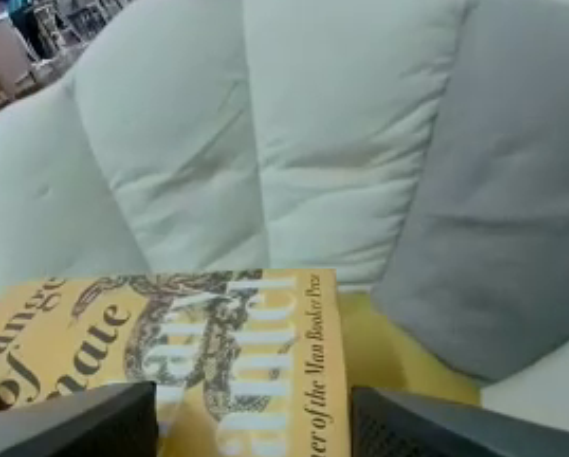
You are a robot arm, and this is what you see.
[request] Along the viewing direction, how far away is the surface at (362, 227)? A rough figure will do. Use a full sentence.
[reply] From where the picture was taken, the surface at (362, 227) is about 0.30 metres away.
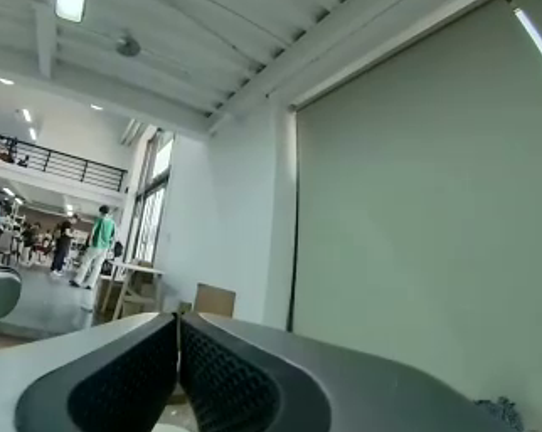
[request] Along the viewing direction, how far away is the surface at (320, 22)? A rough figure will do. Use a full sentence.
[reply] From where the picture was taken, the surface at (320, 22) is about 1.67 metres away.
